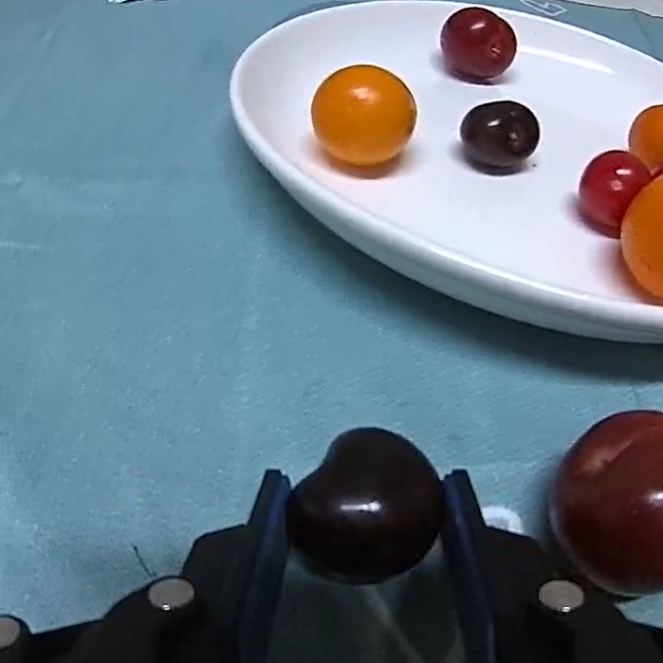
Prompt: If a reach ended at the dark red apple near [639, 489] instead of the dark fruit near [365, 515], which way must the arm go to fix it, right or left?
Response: Left

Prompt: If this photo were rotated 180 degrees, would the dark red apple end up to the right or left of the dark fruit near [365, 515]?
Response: Left

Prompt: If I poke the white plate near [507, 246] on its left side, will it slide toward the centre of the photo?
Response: No

